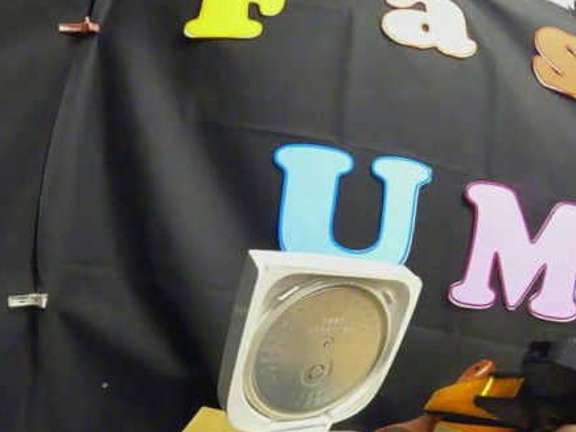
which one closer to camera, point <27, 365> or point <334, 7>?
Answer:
Point <27, 365>.
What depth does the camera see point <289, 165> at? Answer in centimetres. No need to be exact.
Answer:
88 cm.
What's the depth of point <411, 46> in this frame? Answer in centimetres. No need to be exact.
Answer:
91 cm.
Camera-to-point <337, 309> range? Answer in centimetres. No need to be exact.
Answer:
46 cm.
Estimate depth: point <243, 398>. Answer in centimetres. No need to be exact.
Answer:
42 cm.
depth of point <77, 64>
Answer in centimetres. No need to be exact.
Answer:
88 cm.
